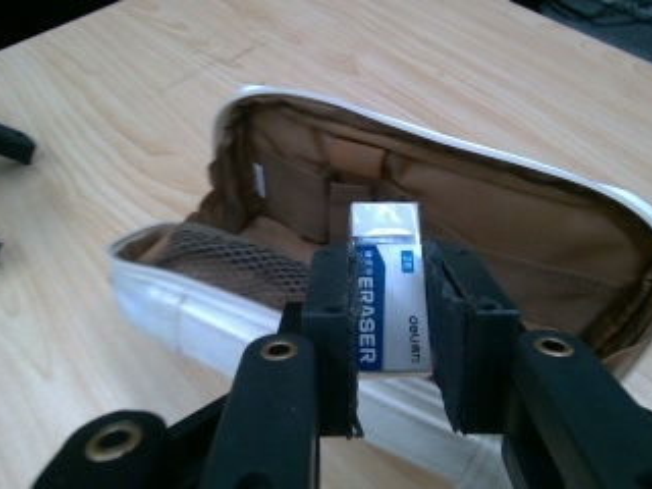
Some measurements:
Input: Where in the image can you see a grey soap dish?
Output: not in this picture
